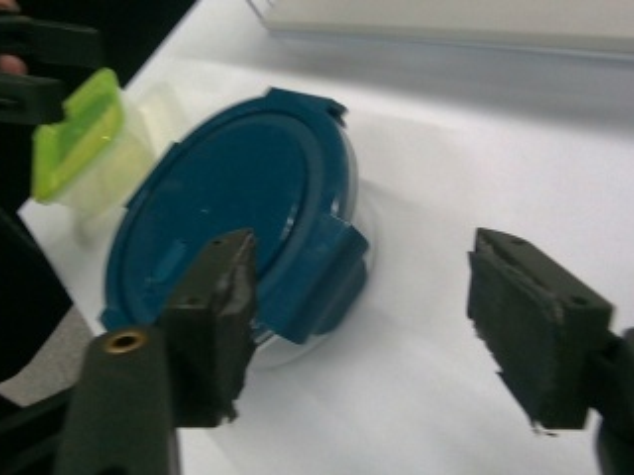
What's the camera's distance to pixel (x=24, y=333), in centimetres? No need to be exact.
122 centimetres.

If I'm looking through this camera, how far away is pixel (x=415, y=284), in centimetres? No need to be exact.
22 centimetres.

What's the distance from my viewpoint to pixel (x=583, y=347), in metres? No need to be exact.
0.07 metres.

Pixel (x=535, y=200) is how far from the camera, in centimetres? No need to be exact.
20 centimetres.

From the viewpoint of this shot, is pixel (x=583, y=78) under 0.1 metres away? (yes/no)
No.

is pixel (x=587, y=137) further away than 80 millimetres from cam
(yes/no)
Yes.

